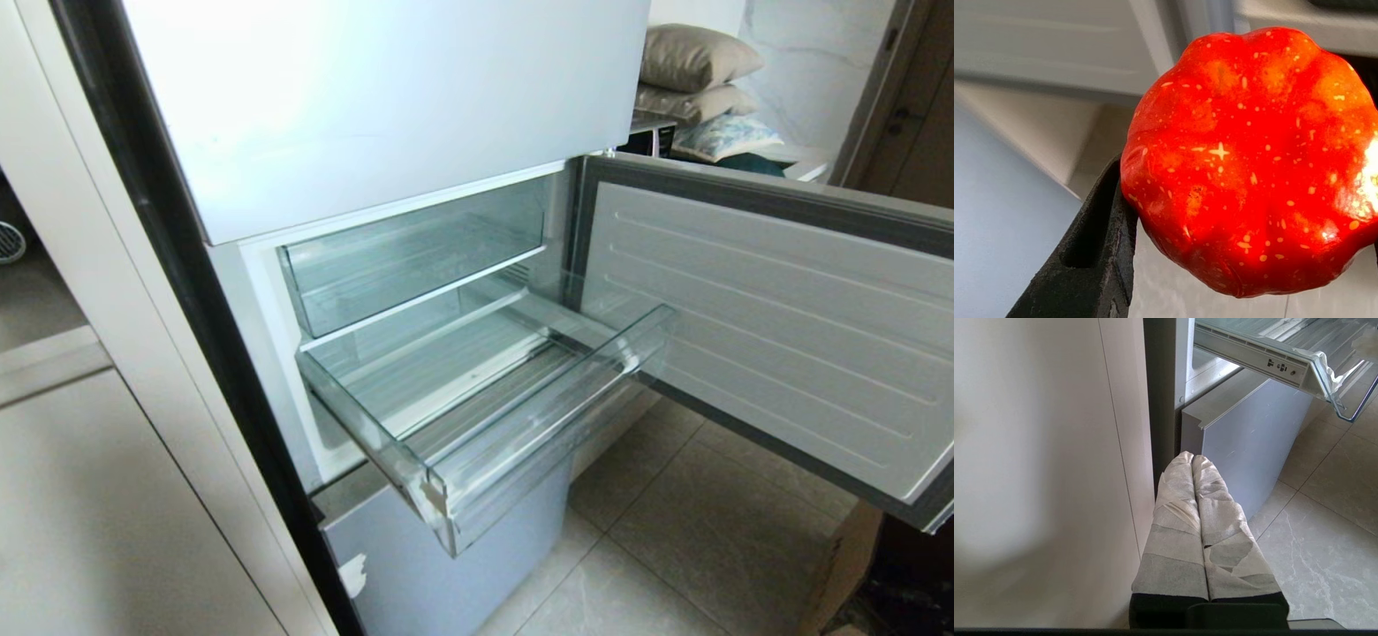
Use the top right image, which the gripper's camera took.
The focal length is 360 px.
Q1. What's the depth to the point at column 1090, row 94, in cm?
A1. Maybe 46.3 centimetres.

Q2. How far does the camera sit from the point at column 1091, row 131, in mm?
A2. That's 1254 millimetres.

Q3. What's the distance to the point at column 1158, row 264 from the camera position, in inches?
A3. It's about 44.3 inches away.

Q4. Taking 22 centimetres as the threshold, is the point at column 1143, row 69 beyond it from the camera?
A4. yes

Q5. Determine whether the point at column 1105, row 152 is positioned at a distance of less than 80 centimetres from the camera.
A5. no

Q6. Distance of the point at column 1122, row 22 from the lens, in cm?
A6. About 34.0 centimetres from the camera.

